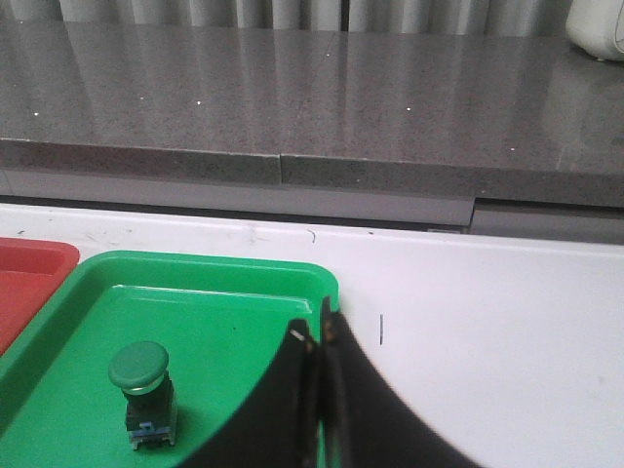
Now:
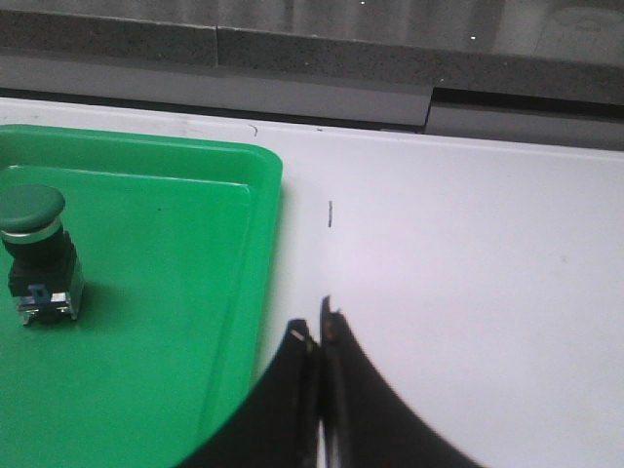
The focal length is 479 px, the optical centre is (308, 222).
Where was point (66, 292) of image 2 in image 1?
[168, 425]
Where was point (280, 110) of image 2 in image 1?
[335, 215]
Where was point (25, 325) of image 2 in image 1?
[135, 449]
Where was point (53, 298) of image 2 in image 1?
[157, 431]
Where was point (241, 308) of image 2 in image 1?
hidden
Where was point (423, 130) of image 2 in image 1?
[468, 229]
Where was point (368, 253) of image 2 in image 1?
[415, 373]
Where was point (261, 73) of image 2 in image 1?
[318, 187]
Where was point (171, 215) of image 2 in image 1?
[244, 334]
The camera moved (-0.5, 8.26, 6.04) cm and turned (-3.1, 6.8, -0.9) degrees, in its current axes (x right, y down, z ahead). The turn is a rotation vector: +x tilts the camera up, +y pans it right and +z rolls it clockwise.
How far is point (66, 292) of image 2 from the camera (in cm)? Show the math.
Same point in image 1: (168, 425)
Lens distortion: small
With the camera's turn undone = (168, 425) rotated by (3.1, -6.8, 0.9) degrees = (104, 400)
Shift in y = 400 - 292 = 108 px
Pixels from centre = 400 - 222 = 178 px
Depth = (focal length · move down - pixels from centre · move ahead) / shift = (479 · 8.26 - 178 · 6.04) / 108 = (3956.54 - 1075.12) / 108 = 2881.42 / 108 = 26.7 cm
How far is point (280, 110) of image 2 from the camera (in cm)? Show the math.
Same point in image 1: (335, 215)
Lens distortion: small
With the camera's turn undone = (335, 215) rotated by (3.1, -6.8, 0.9) degrees = (278, 189)
Shift in y = 189 - 110 = 79 px
Pixels from centre = 189 - 222 = -33 px
Depth = (focal length · move down - pixels from centre · move ahead) / shift = (479 · 8.26 - (-33) · 6.04) / 79 = (3956.54 - (-199.32)) / 79 = 4155.86 / 79 = 52.6 cm
